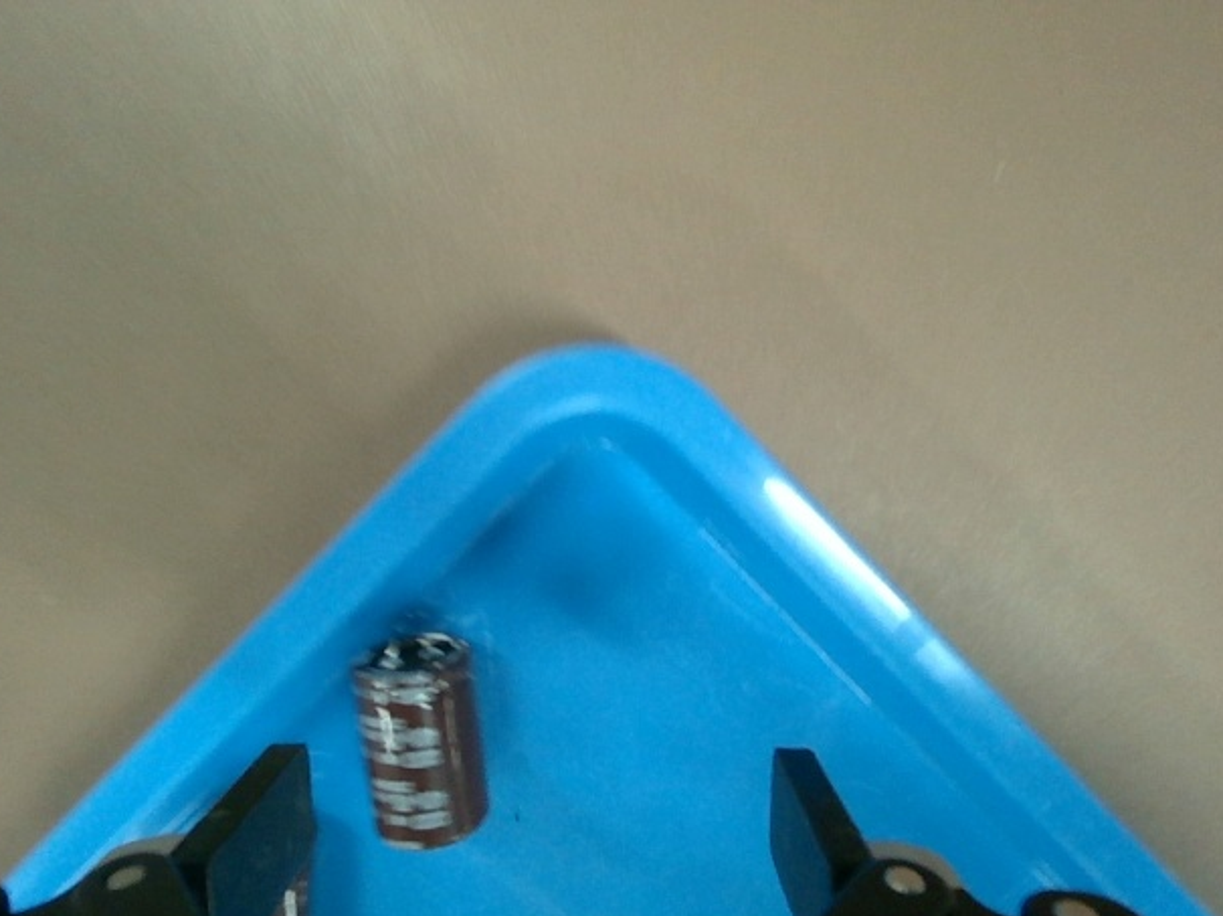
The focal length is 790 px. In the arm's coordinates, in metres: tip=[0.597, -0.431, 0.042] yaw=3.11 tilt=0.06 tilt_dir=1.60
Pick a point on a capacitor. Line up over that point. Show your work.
Capacitor: at (419, 733)
Going straight down, the gripper lands at: (551, 698)
Gap right in the image ≈ -0.028 m
Gap up in the image ≈ 0.007 m (measured parallel to the ground, though from here the point appears below the landing spot)
Image right, in the arm's axes = (cos(yaw), sin(yaw)) = (cos(3.11), sin(3.11)) = (-1.000, 0.032)
Image up, in the arm's axes = (-sin(yaw), cos(yaw)) = (-0.032, -1.000)
Move = gap right × image right + gap up × image up = -0.028 × (-1.000, 0.032) + 0.007 × (-0.032, -1.000) = (0.028, -0.008) m
Goal = tip + move = (0.597, -0.431) + (0.028, -0.008) = (0.625, -0.439) m
Distance to move = √(0.028² + (-0.008)²) = 0.029 m
Lined up before moving (within 0.02 m)? 0.029 ≥ 0.02, so no
